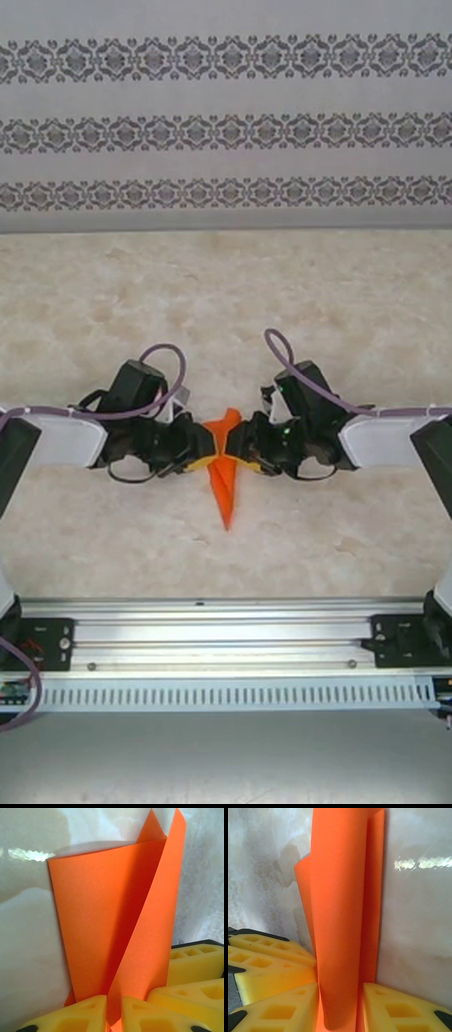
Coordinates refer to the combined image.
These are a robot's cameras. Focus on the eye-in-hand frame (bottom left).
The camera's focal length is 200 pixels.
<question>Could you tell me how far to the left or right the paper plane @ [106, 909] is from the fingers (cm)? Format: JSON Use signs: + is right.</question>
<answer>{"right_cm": -0.4}</answer>
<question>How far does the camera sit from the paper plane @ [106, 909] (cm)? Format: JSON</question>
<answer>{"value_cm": 8.2}</answer>
